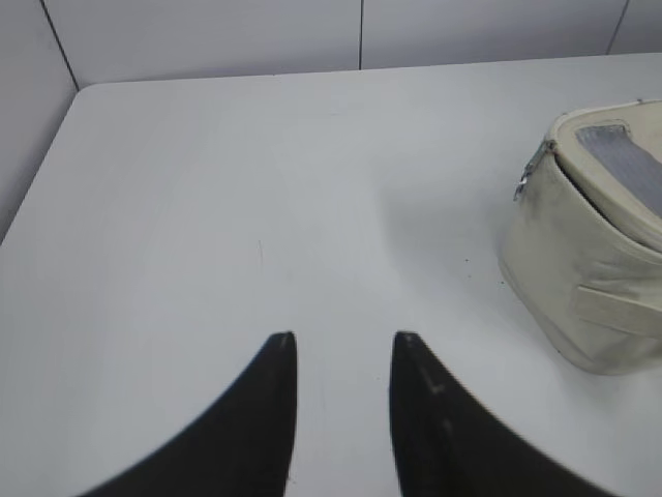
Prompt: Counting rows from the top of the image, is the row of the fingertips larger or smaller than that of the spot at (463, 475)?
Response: smaller

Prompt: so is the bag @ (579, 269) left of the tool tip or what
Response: no

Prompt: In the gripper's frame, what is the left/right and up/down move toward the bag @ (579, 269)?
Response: right by 16.7 cm / down by 7.5 cm

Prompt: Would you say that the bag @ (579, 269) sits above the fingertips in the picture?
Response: yes

